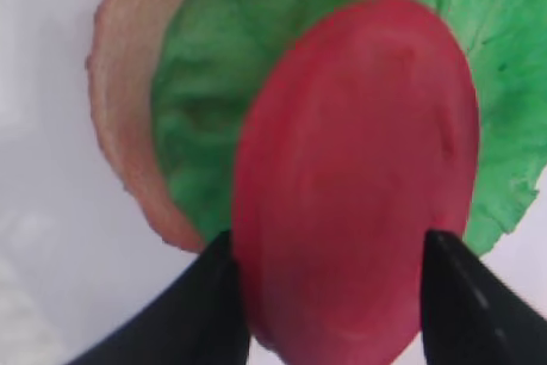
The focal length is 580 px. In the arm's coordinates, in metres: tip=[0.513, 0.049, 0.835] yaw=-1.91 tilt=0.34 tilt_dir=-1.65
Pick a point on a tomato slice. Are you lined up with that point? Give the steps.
Tomato slice: pixel (358, 180)
Where the gripper would land: (340, 253)
Offset right in the picture ≈ 0.002 m
Offset up in the picture ≈ 0.018 m
Picture right, in the arm's axes = (cos(yaw), sin(yaw)) = (cos(-1.91), sin(-1.91)) = (-0.333, -0.943)
Picture up, in the arm's axes = (-sin(yaw), cos(yaw)) = (0.943, -0.333)
Move = offset right × picture right + offset up × picture up = 0.002 × (-0.333, -0.943) + 0.018 × (0.943, -0.333) = (0.016, -0.008) m
Goal = tip + move = (0.513, 0.049) + (0.016, -0.008) = (0.529, 0.041) m
Distance to move = √(0.016² + (-0.008)²) = 0.018 m
Lined up (within 0.02 m)? 0.018 < 0.02, so yes
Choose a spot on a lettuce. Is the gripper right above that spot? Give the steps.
Lettuce: pixel (495, 16)
Where the gripper would land: (340, 253)
Offset right in the picture ≈ 0.047 m
Offset up in the picture ≈ 0.044 m
Picture right, in the arm's axes = (cos(yaw), sin(yaw)) = (cos(-1.91), sin(-1.91)) = (-0.333, -0.943)
Picture up, in the arm's axes = (-sin(yaw), cos(yaw)) = (0.943, -0.333)
Move = offset right × picture right + offset up × picture up = 0.047 × (-0.333, -0.943) + 0.044 × (0.943, -0.333) = (0.026, -0.059) m
Goal = tip + move = (0.513, 0.049) + (0.026, -0.059) = (0.539, -0.010) m
Distance to move = √(0.026² + (-0.059)²) = 0.064 m
Lined up (within 0.02 m)? 0.064 ≥ 0.02, so no
